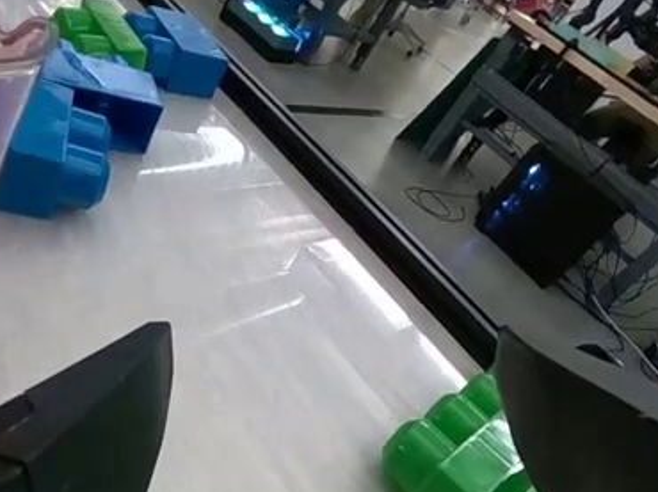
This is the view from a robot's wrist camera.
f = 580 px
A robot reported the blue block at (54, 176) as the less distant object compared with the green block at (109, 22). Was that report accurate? yes
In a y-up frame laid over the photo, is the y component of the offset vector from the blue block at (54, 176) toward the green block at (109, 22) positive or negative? positive
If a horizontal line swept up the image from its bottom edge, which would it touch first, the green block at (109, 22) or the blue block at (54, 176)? the blue block
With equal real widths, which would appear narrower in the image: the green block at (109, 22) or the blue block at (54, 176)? the green block
